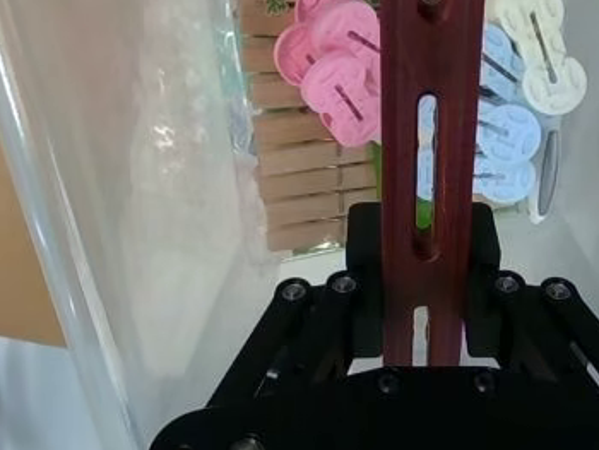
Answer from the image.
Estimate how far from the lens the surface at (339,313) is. approximately 6 inches
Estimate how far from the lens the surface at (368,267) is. approximately 6 inches
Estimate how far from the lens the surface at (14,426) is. approximately 33 inches
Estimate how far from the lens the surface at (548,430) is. approximately 4 inches
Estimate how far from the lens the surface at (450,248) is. approximately 6 inches
